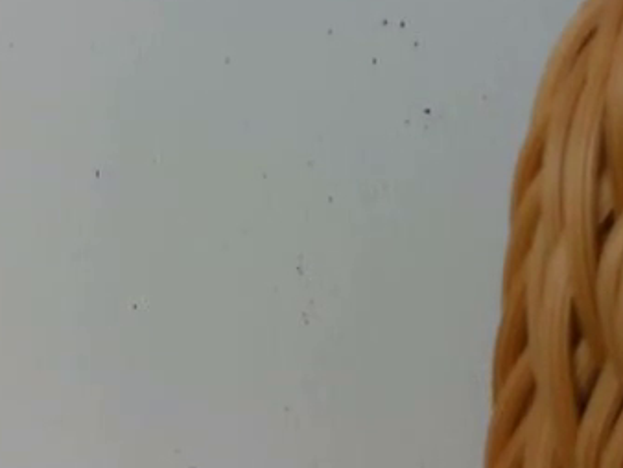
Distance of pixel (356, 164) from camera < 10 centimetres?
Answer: no
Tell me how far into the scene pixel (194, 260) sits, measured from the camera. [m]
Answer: approx. 0.239 metres
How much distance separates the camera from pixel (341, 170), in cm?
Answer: approx. 25.4 centimetres
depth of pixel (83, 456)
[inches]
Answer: approx. 9.0 inches
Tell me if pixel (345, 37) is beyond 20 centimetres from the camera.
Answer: yes
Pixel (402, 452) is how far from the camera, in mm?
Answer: approx. 261 millimetres
